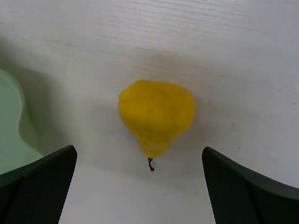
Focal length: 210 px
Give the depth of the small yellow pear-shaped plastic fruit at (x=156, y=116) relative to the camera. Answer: It's roughly 6 inches from the lens.
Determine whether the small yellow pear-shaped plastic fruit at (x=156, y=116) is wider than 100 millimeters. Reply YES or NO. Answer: NO.
